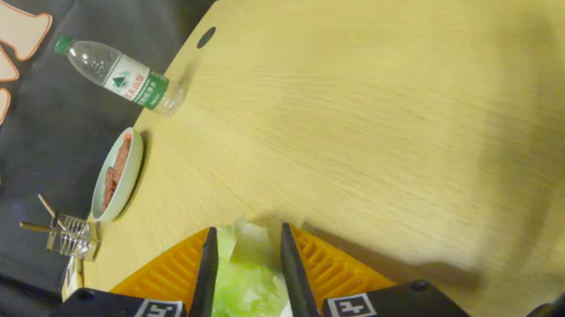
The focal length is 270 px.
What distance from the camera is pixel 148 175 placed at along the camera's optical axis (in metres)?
0.365

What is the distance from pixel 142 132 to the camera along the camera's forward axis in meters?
0.473

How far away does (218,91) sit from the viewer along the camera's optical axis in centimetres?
32.4

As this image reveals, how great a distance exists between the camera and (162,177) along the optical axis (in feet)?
1.082

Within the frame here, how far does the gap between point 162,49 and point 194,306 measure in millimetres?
772

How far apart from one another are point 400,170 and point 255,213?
112 mm

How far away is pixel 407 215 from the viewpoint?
0.427 feet

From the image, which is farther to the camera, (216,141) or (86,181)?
(86,181)

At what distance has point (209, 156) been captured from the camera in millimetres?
274

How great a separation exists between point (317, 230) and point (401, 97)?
0.353 feet

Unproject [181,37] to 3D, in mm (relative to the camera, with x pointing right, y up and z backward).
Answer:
(-282, 393, -658)

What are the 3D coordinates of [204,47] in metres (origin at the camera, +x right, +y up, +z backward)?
(-0.144, 0.239, -0.454)

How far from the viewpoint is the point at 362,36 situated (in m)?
0.197

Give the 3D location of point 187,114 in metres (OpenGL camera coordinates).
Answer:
(-0.133, 0.069, -0.359)

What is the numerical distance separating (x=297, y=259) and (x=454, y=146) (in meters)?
0.102

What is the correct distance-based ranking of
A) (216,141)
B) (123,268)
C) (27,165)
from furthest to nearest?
1. (27,165)
2. (123,268)
3. (216,141)

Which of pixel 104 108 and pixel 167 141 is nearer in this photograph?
pixel 167 141

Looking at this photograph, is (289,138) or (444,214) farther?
(289,138)

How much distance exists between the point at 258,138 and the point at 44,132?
709 millimetres

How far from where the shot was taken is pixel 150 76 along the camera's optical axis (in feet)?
1.163

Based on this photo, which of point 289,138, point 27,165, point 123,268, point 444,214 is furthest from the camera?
point 27,165

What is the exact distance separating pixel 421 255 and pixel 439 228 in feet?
0.058

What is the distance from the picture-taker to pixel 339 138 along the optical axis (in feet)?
0.582
